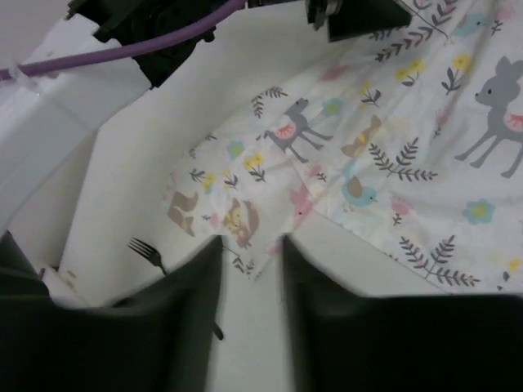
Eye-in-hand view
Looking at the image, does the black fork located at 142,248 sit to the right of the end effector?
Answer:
nope
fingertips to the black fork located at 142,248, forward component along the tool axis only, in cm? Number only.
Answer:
19.2
